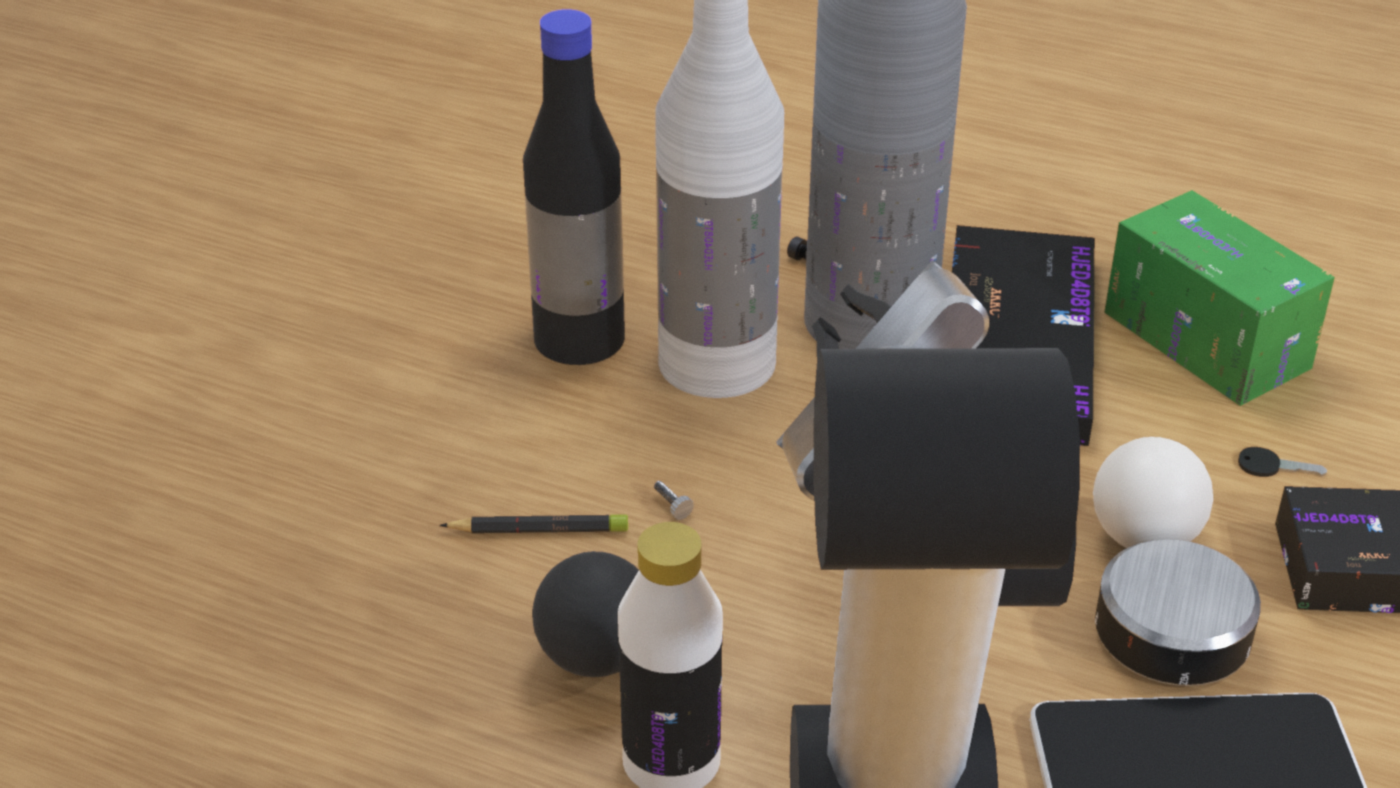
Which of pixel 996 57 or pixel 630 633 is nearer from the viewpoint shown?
pixel 630 633

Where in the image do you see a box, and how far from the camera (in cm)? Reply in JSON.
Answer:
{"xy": [1217, 296], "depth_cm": 122.8}

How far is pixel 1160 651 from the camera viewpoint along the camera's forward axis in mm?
1046

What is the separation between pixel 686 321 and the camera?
122.2 cm

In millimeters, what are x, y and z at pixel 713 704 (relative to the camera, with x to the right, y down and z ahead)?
(7, 153, 977)

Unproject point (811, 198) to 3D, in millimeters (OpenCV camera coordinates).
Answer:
(70, -123, 1249)

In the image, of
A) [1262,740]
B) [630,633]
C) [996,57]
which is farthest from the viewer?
[996,57]

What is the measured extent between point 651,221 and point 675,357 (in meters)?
0.192

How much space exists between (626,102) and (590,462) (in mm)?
428

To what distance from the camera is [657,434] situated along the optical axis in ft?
4.019

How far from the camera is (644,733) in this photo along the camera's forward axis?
3.209 ft

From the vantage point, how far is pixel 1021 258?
4.378 feet

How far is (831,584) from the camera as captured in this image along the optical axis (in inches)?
44.18

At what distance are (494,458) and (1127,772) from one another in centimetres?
42.5

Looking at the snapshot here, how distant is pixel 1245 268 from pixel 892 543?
663 millimetres

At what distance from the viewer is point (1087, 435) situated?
3.974 feet

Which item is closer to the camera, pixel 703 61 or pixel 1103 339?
pixel 703 61

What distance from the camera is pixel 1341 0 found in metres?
1.673
